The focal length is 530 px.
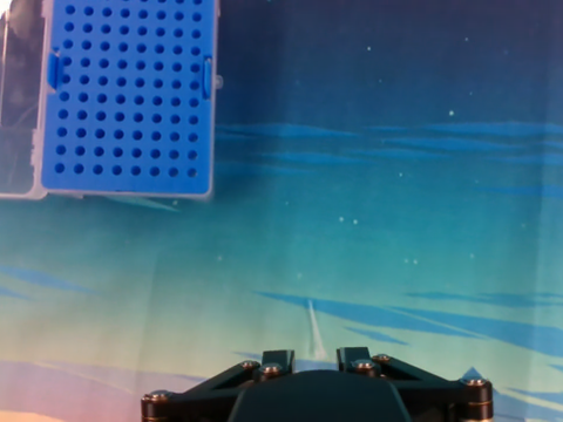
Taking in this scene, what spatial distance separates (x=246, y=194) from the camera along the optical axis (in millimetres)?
307

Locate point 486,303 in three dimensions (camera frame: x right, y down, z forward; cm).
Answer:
(12.2, 5.5, 30.7)

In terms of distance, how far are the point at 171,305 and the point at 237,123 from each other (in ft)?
0.36

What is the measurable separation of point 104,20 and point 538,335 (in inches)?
11.71

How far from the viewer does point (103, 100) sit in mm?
280

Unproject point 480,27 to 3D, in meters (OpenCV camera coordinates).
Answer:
(0.124, -0.114, 0.325)

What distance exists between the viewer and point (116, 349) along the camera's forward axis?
0.29 metres

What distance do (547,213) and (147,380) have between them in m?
0.25

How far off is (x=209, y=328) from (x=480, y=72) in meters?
0.22

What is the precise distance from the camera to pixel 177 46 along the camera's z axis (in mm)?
278

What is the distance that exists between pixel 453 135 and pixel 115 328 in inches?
8.83

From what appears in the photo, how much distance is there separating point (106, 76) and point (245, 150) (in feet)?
0.27

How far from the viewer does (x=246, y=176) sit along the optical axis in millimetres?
308

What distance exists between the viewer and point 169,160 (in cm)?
27.2

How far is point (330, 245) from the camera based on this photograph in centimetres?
30.6

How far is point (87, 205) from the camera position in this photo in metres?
0.30

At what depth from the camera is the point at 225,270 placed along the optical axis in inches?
11.88

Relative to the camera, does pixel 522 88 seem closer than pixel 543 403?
No

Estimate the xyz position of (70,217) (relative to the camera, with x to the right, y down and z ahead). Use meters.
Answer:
(-0.115, 0.004, 0.301)

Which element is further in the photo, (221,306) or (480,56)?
(480,56)
